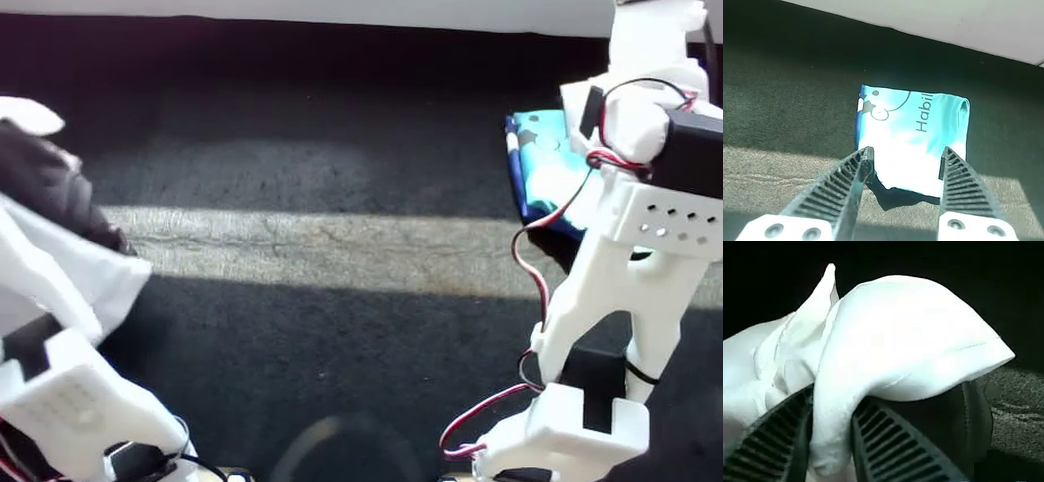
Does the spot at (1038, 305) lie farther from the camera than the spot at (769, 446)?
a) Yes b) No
a
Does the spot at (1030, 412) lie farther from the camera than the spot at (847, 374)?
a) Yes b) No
a
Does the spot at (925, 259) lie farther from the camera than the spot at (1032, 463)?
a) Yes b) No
a
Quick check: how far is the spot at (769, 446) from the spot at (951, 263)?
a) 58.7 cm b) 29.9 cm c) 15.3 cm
b
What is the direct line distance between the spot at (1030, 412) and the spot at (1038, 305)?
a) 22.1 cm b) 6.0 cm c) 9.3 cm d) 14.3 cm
c
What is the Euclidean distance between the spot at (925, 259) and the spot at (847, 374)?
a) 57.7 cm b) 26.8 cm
b
